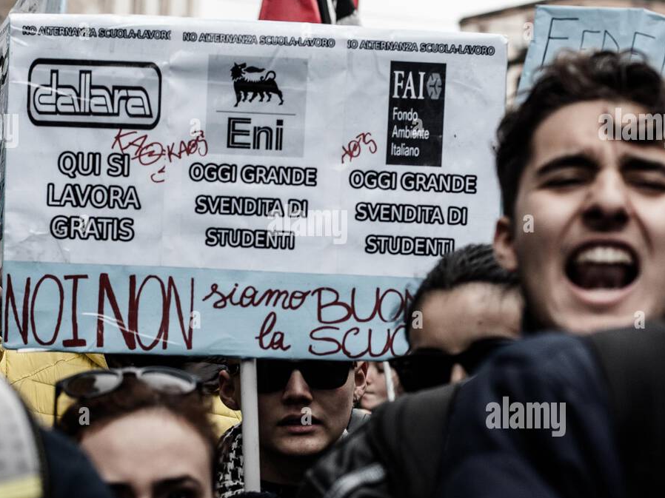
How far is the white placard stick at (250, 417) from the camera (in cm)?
340.8
